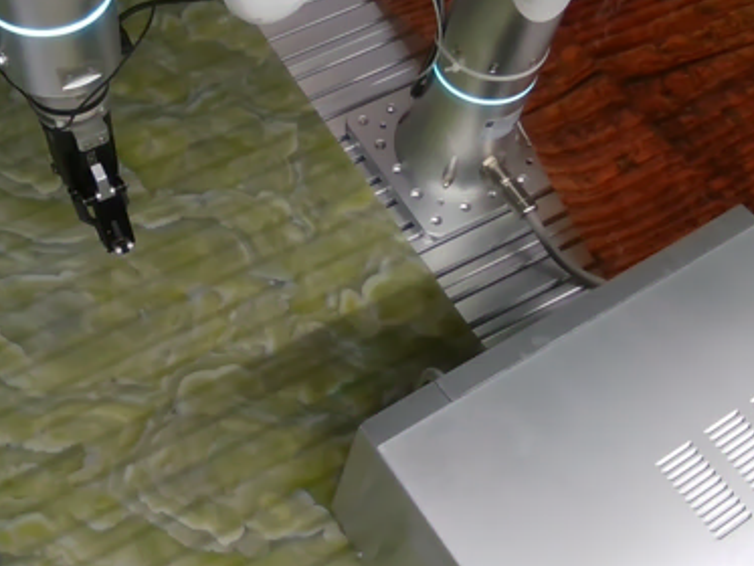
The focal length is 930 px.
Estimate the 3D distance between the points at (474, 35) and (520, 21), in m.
0.06
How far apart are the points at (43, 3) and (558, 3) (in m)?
0.56
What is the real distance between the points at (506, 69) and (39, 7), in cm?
57.6
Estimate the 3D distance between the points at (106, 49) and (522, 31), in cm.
48.3
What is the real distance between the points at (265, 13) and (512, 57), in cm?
46.6
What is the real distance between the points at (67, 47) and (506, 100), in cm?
57.8
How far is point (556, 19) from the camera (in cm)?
98.9
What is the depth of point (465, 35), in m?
1.02
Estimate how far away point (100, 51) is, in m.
0.72
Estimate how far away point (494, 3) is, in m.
0.96
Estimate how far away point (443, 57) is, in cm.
107.6
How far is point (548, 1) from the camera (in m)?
0.94
